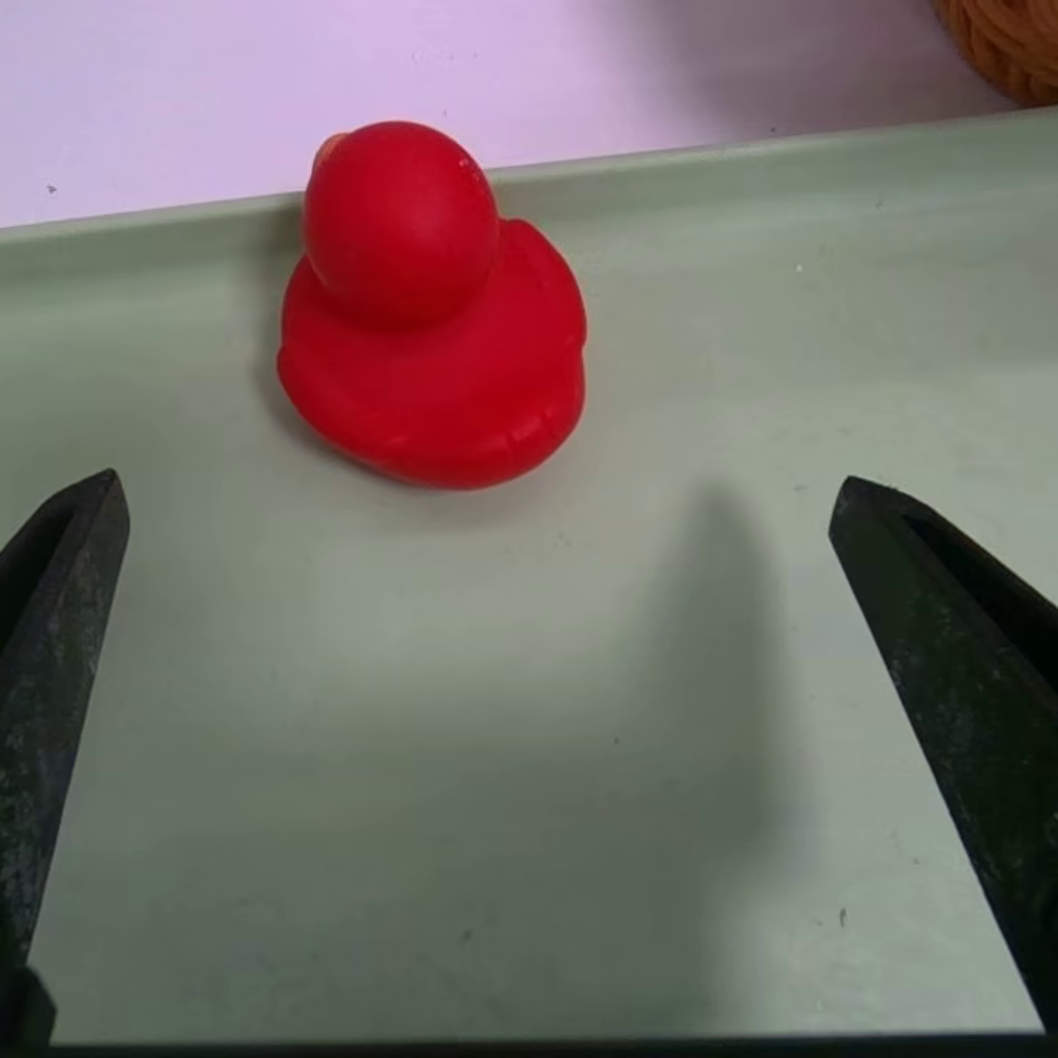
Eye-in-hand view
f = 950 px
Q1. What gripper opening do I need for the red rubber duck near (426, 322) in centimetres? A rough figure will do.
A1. I'd say 5 centimetres.

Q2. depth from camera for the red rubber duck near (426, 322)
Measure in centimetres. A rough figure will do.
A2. Roughly 13 centimetres.

